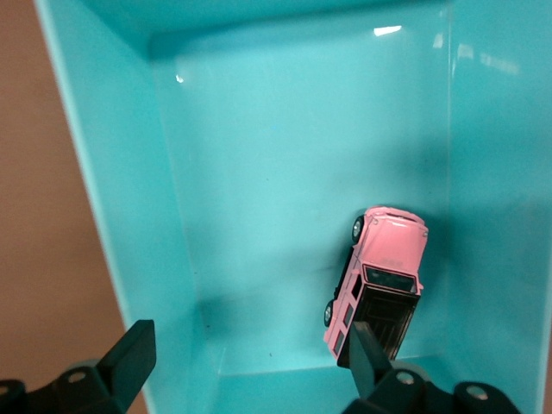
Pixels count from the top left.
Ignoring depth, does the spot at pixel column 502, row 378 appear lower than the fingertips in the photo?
Yes.
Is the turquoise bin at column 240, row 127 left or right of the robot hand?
Left.
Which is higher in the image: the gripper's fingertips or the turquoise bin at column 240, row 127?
The turquoise bin at column 240, row 127.
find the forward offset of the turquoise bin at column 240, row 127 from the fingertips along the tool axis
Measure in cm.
Around 10.9 centimetres.
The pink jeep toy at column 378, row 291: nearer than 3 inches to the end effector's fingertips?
No.
